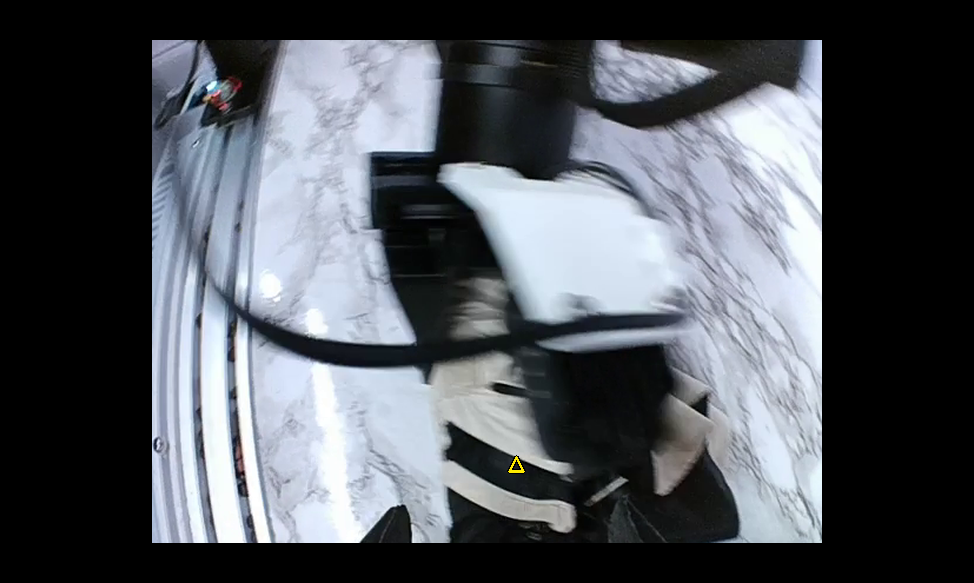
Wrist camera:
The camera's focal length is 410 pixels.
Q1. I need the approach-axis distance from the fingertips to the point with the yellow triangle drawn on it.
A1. 4.8 centimetres.

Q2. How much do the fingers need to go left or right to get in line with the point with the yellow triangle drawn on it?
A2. 0.3 centimetres to the right.

